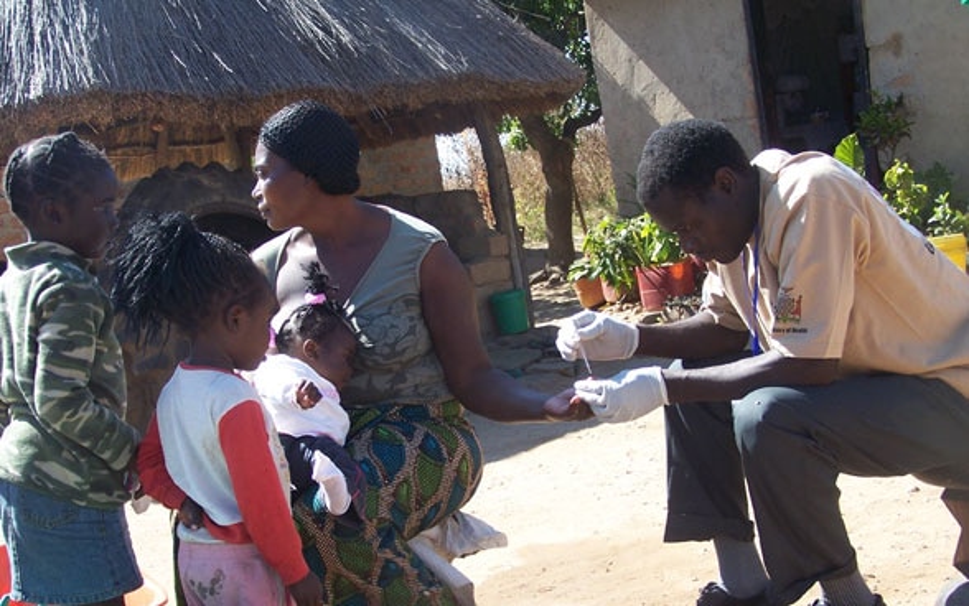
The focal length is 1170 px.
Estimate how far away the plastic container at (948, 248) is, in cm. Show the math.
Endpoints: (928, 237), (965, 269)
True size ~ 29.4 cm
Size in pixels = sqrt((965 - 928)**2 + (269 - 237)**2) = 49 px
Distance from the camera = focal length * true size / size in pixels = 1170 * 29.4 / 49 = 702.0 cm
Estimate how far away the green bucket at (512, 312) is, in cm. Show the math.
Endpoints: (505, 290), (515, 334)
True size ~ 33.6 cm
Size in pixels = sqrt((515 - 505)**2 + (334 - 290)**2) = 45 px
Distance from the camera = focal length * true size / size in pixels = 1170 * 33.6 / 45 = 873.6 cm
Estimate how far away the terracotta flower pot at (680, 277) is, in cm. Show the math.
Endpoints: (682, 259), (682, 296)
True size ~ 28.4 cm
Size in pixels = 296 - 259 = 37 px
Distance from the camera = focal length * true size / size in pixels = 1170 * 28.4 / 37 = 898.1 cm
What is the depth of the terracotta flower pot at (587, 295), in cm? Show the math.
Endpoints: (573, 288), (603, 289)
True size ~ 25.3 cm
Size in pixels = sqrt((603 - 573)**2 + (289 - 288)**2) = 30 px
Distance from the camera = focal length * true size / size in pixels = 1170 * 25.3 / 30 = 986.7 cm
